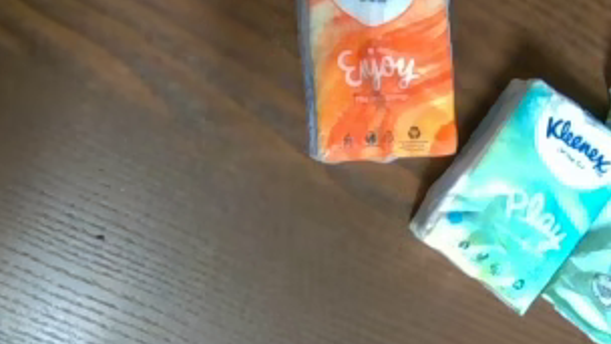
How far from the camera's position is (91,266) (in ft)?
0.84

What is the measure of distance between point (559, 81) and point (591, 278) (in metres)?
0.08

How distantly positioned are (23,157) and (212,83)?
7.9 centimetres

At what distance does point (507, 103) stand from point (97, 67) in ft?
0.52

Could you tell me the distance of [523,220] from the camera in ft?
0.80

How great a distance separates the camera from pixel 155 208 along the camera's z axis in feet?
0.84

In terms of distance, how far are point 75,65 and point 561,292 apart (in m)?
0.20

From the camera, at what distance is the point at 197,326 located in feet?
0.87

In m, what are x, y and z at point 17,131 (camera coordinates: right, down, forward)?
(-0.111, -0.015, 0.246)

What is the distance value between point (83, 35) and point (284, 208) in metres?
0.10

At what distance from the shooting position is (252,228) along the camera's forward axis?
262 millimetres

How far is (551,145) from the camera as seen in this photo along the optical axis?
24.2 cm

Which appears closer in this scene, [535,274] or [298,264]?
[535,274]

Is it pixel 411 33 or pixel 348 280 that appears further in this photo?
pixel 348 280

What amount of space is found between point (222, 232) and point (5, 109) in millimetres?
96

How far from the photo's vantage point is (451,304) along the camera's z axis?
0.28 m

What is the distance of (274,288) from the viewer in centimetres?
26.6

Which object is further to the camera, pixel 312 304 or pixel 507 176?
pixel 312 304

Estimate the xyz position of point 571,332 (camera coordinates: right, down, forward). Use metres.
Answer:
(0.114, 0.069, 0.285)

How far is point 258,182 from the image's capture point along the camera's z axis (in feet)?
0.85

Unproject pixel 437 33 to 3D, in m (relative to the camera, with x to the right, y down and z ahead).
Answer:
(0.047, -0.050, 0.237)
